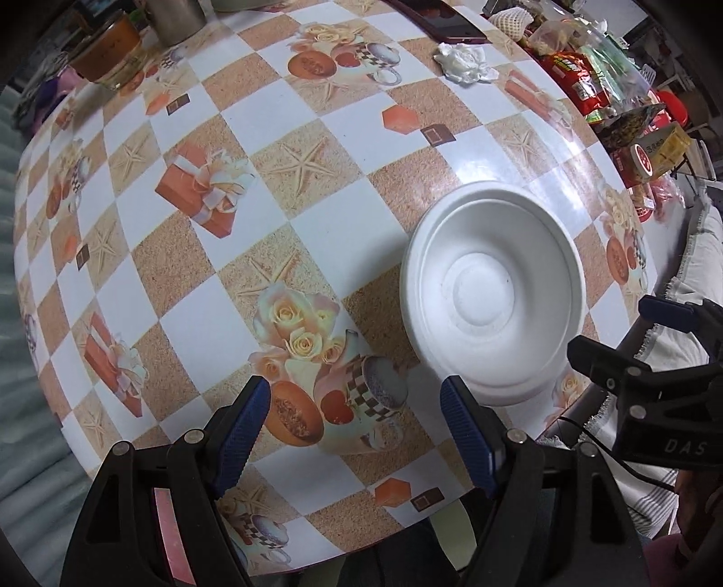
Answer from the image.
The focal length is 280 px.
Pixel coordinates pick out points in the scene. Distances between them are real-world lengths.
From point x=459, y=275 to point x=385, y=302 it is 5.5cm.
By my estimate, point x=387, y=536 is 18.6cm from the camera.
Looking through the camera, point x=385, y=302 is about 18.7cm away.
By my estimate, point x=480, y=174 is 19.0cm from the camera.
